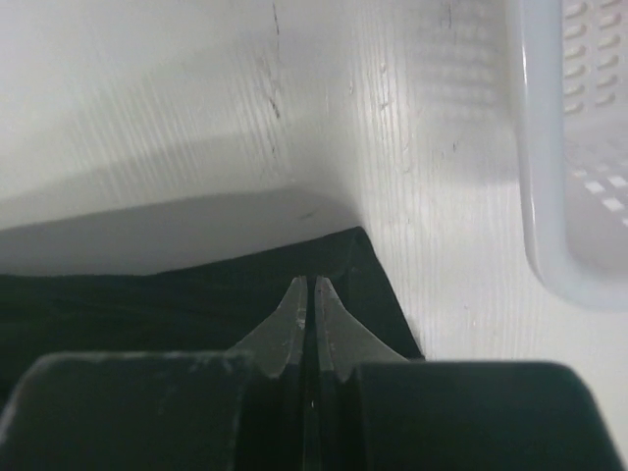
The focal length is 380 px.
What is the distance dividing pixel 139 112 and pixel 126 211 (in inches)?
2.57

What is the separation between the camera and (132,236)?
0.834ft

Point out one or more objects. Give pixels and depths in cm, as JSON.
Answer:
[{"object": "black t-shirt", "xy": [146, 304], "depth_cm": 27.7}]

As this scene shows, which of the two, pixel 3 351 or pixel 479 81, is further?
pixel 3 351

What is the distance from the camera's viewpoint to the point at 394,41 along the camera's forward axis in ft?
0.65

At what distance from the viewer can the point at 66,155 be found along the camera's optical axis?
0.754 feet

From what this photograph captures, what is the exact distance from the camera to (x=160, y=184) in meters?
0.24

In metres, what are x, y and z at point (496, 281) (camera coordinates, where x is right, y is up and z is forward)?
(0.125, -0.028, 0.263)

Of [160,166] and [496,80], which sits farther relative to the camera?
[160,166]

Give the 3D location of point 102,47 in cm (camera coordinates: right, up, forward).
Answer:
(-11.4, 10.3, 20.2)

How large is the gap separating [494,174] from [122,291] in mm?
261

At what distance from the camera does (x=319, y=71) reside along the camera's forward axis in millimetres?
204

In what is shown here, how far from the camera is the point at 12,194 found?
9.56 inches

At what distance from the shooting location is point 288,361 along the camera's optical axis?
7.1 centimetres

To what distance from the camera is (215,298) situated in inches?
10.85

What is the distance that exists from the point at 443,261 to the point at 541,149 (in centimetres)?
14.4

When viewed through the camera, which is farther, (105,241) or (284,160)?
(105,241)

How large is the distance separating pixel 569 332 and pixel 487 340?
0.197 feet
